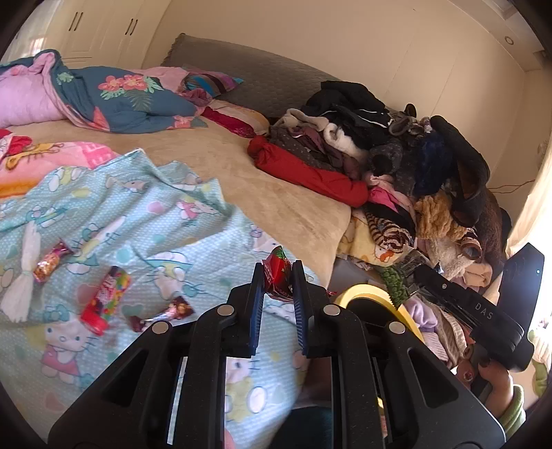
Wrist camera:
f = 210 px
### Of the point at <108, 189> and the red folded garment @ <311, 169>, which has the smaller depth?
the point at <108, 189>

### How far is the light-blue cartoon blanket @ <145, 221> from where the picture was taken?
307 millimeters

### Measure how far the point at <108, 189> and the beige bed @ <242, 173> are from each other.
449 millimeters

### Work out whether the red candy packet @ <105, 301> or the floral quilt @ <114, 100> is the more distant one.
the floral quilt

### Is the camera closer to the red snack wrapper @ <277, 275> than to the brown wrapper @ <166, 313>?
yes

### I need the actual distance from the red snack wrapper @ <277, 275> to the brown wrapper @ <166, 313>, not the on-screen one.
184 millimeters

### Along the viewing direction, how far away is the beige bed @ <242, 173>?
689 millimeters

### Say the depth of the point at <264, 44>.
1373 millimeters

